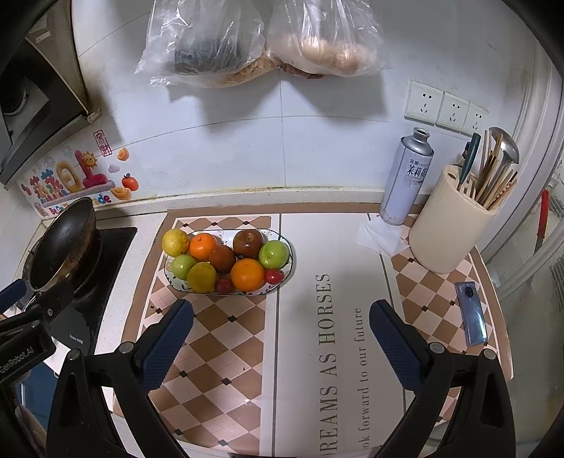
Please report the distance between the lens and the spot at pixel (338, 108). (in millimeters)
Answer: 369 millimeters.
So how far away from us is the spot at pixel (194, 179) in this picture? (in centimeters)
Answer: 51 centimeters.
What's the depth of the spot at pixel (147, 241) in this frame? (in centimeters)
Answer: 51 centimeters.
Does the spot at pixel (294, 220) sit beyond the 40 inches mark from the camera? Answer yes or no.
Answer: No.
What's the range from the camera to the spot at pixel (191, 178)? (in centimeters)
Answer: 51 centimeters.
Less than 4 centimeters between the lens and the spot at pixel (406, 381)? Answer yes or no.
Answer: No.
